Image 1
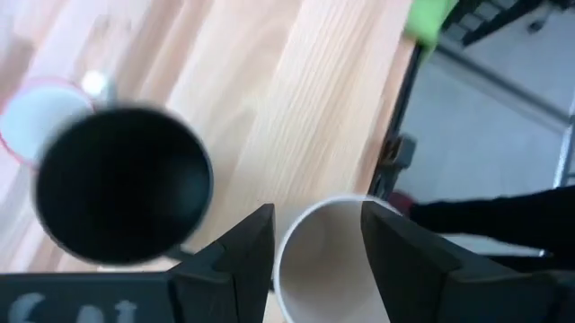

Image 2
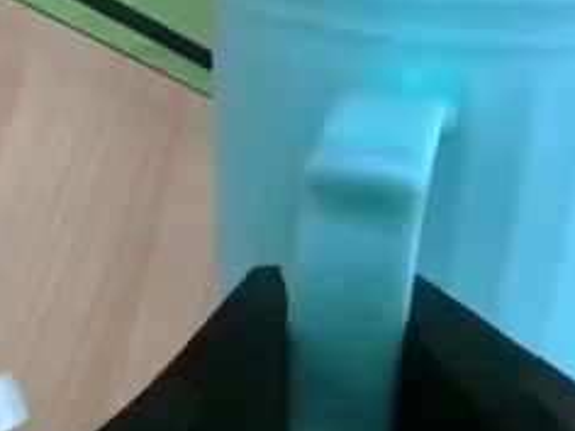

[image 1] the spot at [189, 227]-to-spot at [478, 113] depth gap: 55.1 in
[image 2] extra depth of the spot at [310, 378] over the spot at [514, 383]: 0.8 in
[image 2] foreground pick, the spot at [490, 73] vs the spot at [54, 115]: the spot at [490, 73]
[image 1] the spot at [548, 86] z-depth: 65.9 in
